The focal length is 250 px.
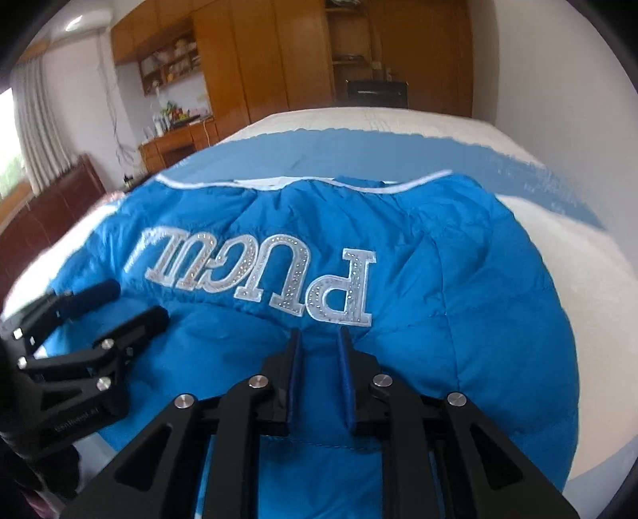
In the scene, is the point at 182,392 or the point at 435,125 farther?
the point at 435,125

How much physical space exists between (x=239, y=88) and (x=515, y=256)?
219.1cm

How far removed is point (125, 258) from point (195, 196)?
0.304 feet

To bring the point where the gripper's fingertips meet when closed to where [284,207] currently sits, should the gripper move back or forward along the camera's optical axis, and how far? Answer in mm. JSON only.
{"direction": "forward", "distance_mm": 49}

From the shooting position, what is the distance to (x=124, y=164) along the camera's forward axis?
180.4 cm

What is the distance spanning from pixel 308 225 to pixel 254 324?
0.078m

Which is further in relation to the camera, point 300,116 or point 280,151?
point 300,116

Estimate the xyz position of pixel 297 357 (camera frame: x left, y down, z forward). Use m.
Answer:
(0.009, 0.035, 0.095)

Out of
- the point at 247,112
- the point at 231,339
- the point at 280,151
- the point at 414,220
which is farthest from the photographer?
the point at 247,112

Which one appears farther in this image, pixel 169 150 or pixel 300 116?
pixel 169 150

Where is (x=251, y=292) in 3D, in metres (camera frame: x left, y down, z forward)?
(0.037, 0.012, 0.130)

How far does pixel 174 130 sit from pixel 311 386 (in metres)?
2.725

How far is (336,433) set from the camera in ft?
0.266

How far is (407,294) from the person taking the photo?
0.399ft

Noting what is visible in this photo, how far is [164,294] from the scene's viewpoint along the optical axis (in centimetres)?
14.1

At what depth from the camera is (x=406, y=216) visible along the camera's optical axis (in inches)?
6.54

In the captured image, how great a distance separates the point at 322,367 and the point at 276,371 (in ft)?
0.093

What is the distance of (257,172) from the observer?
0.360 meters

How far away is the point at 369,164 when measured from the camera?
0.341 m

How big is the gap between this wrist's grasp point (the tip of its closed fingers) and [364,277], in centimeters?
4.2

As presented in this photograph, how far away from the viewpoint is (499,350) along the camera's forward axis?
0.082 metres

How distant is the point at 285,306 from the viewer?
127 mm

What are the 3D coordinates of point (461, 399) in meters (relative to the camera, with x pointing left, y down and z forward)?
(-0.046, 0.041, 0.061)

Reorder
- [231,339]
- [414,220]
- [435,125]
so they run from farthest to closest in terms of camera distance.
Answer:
1. [435,125]
2. [414,220]
3. [231,339]

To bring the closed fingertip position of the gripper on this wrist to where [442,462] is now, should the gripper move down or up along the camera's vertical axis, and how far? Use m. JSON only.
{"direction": "down", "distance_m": 0.021}

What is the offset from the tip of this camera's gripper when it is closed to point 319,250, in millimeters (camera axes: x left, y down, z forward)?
(1, -50, 22)

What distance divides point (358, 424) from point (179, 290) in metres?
0.132
